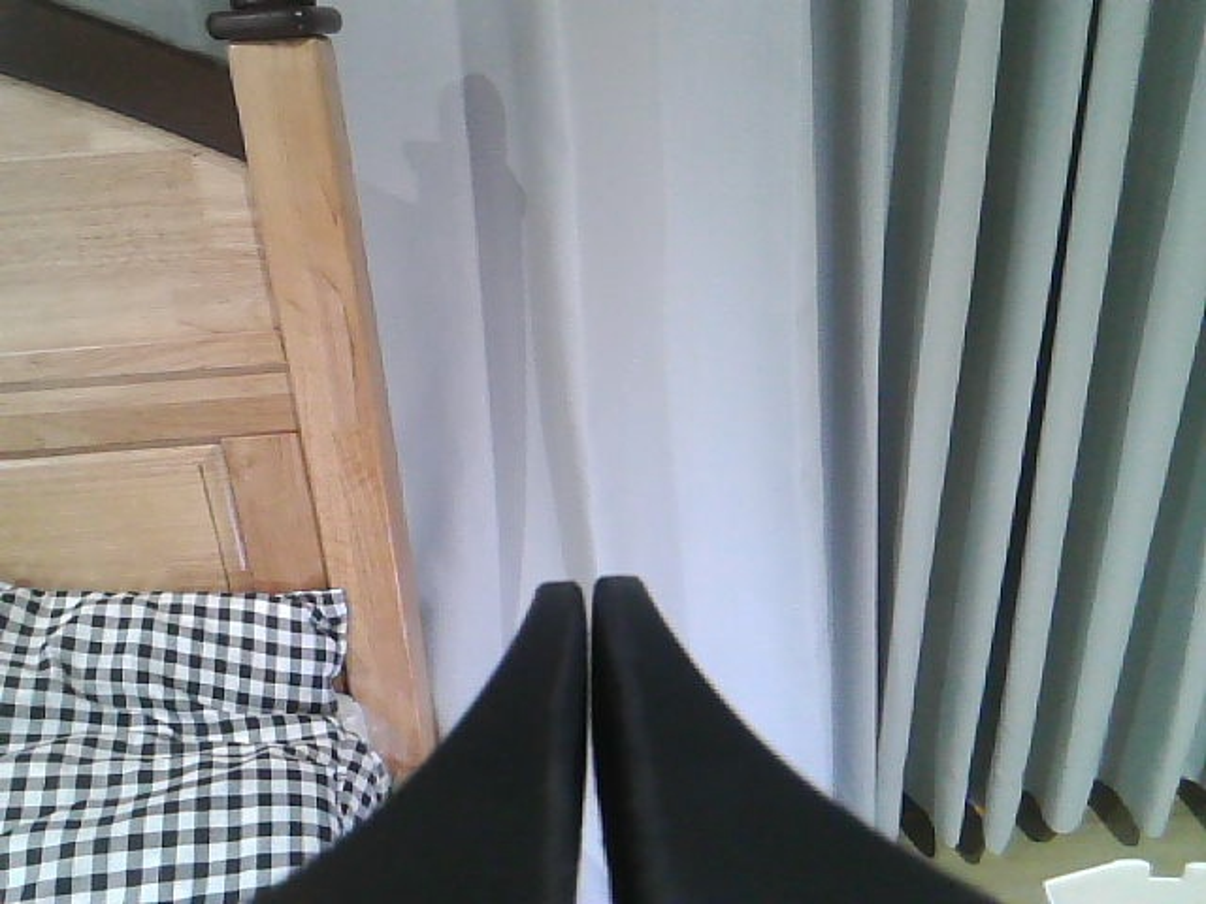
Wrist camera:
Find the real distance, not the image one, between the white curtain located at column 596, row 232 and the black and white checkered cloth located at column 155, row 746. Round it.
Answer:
53 centimeters.
